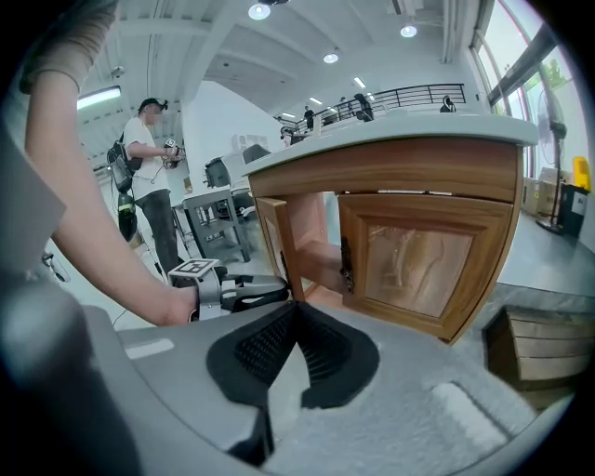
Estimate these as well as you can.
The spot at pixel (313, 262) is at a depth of 50 centimetres.
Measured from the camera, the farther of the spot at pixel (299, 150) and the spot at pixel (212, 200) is the spot at pixel (212, 200).
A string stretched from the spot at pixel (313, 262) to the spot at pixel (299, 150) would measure 38 centimetres.
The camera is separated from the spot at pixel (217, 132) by 249 centimetres.
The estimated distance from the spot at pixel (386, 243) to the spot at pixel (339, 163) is 15 centimetres.
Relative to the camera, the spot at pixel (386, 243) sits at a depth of 22 centimetres.
